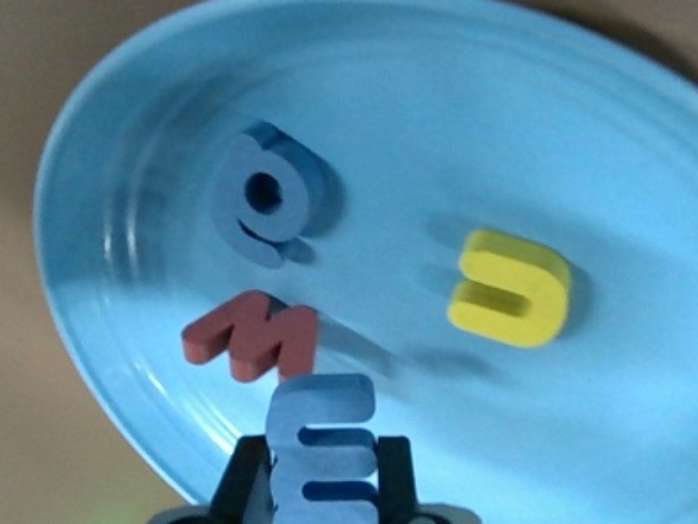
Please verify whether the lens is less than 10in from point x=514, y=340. Yes
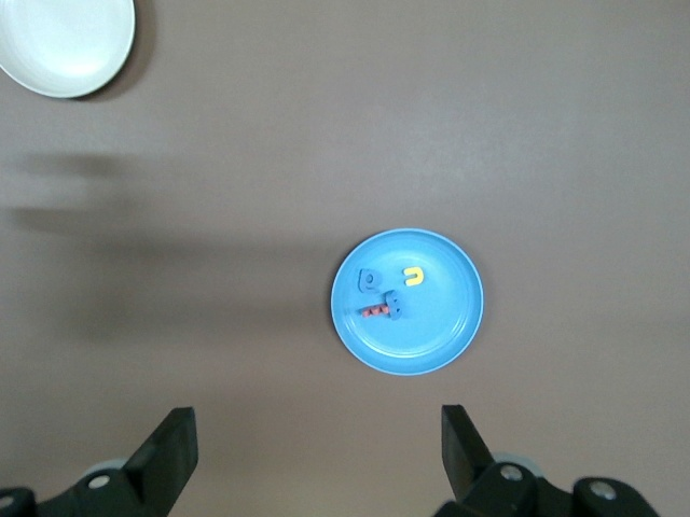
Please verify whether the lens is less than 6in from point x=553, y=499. Yes
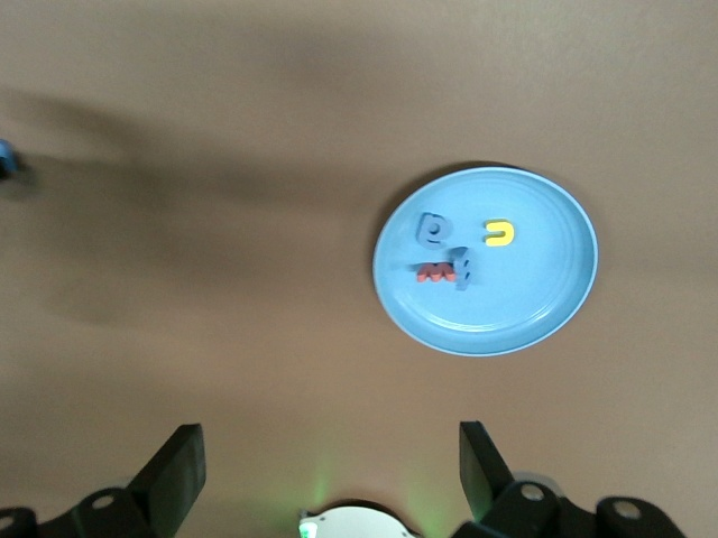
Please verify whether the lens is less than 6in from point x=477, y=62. No
